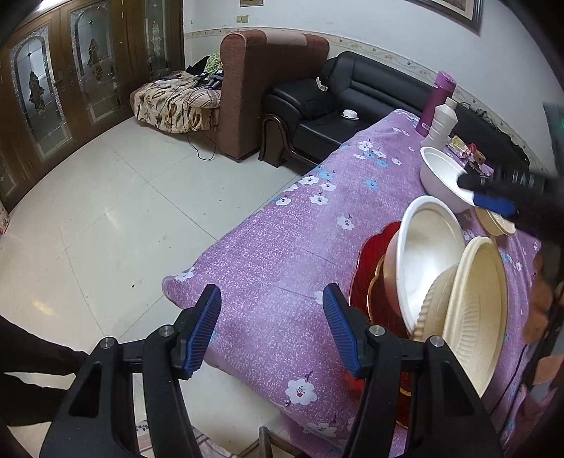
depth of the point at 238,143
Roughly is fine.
Around 1.3 meters.

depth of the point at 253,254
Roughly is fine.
Around 0.2 meters.

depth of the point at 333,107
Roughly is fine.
Around 1.3 meters.

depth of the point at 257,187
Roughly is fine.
Around 1.4 meters.

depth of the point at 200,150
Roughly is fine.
Around 1.5 meters.

